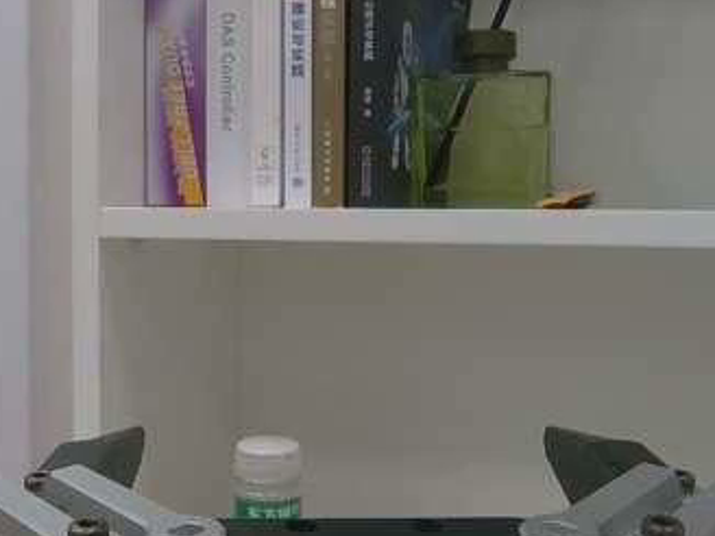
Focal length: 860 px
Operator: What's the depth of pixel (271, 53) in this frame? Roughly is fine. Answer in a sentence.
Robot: The picture puts pixel (271, 53) at a depth of 52 cm.
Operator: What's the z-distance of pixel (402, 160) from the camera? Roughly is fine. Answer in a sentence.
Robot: The camera's distance to pixel (402, 160) comes out to 54 cm.
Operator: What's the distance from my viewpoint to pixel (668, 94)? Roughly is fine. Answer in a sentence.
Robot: The z-distance from the camera to pixel (668, 94) is 65 cm.
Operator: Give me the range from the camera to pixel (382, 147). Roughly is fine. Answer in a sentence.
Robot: Seen from the camera, pixel (382, 147) lies at a depth of 51 cm.
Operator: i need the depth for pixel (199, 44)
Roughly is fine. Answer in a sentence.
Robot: The picture puts pixel (199, 44) at a depth of 53 cm.
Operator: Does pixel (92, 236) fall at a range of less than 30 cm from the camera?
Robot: no
